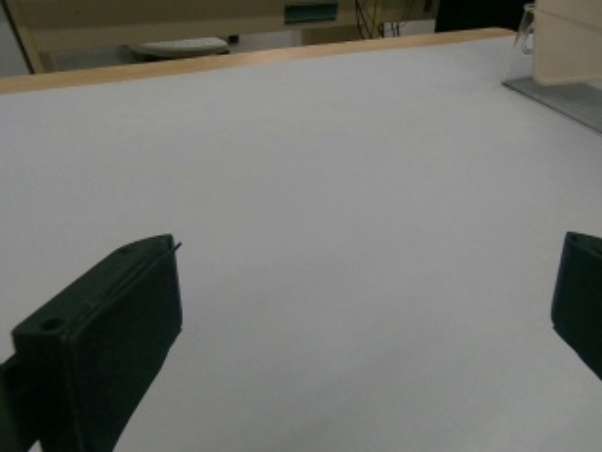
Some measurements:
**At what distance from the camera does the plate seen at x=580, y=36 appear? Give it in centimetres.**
34.7 centimetres

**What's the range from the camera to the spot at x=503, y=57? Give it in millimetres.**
470 millimetres

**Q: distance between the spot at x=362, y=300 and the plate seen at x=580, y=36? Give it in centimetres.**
33.7 centimetres

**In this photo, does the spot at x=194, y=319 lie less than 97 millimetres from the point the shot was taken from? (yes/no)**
no

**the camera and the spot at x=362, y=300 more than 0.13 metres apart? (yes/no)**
yes

